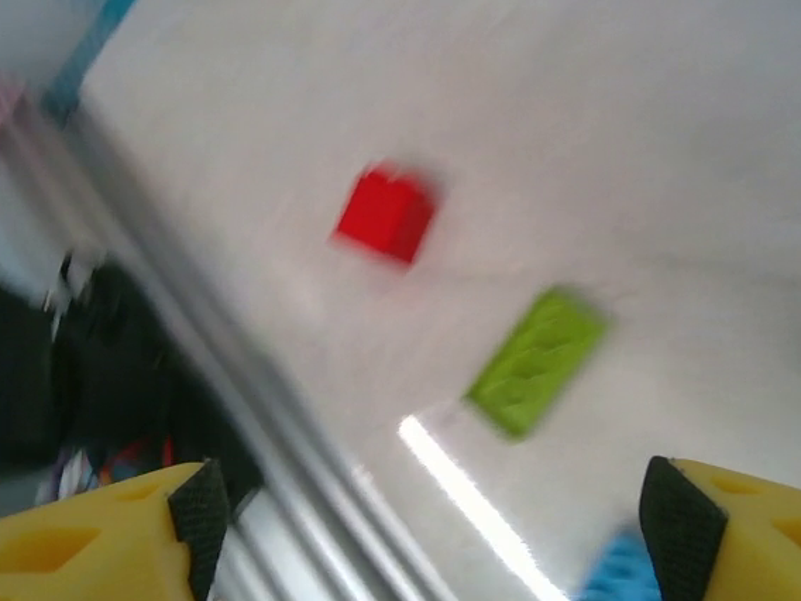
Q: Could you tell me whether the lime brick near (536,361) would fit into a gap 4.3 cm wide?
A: yes
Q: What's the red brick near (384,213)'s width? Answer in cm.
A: about 4.2 cm
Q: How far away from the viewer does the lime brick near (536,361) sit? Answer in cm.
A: about 23.8 cm
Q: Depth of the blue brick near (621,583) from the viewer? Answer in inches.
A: about 7.9 in
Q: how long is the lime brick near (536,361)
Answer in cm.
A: about 6.8 cm
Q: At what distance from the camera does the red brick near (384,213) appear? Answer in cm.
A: about 25.9 cm
